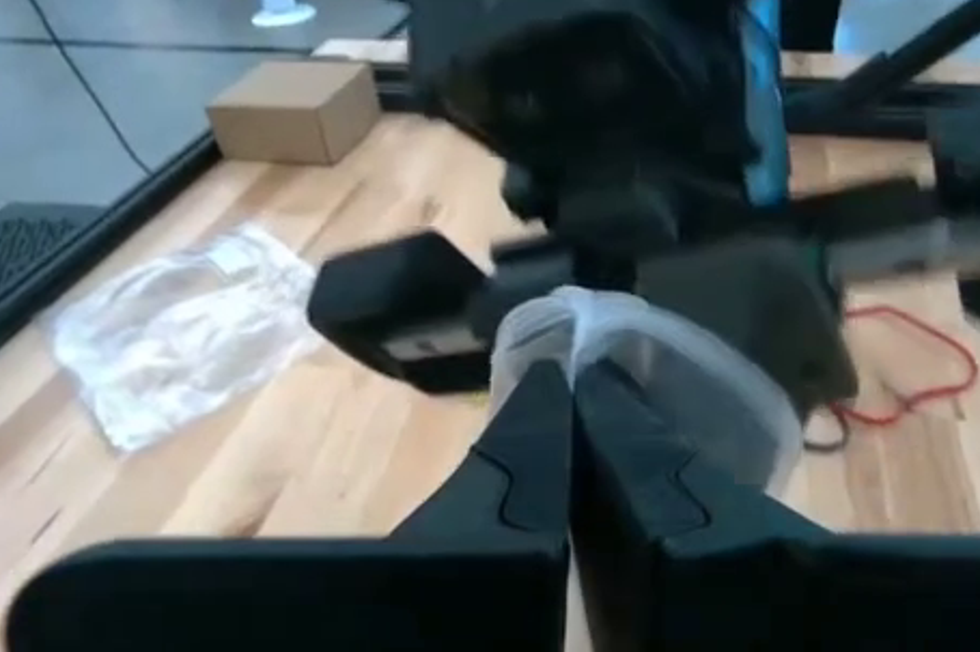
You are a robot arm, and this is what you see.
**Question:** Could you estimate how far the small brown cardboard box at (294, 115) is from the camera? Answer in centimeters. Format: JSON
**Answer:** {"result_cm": 56.3}

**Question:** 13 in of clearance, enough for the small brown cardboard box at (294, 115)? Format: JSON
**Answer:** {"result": true}

